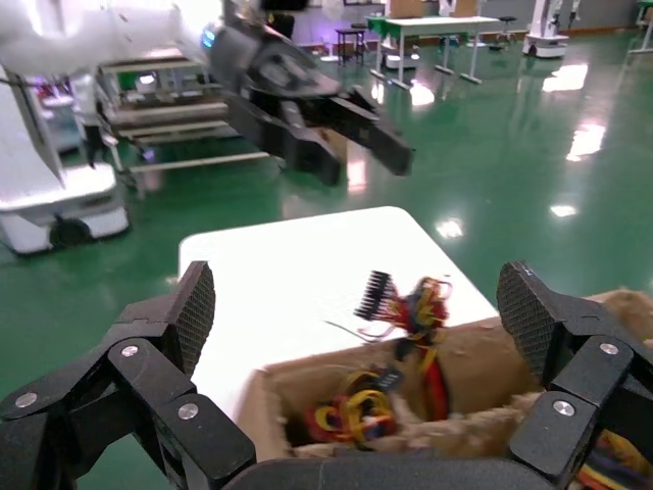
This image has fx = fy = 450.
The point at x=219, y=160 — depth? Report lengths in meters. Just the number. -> 3.05
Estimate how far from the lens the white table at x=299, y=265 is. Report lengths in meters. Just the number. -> 0.94
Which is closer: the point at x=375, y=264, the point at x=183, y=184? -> point at x=375, y=264
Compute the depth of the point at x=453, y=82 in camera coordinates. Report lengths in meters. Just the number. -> 4.58
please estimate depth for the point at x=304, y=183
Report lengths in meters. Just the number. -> 2.85
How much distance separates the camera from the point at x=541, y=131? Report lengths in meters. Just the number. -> 3.37
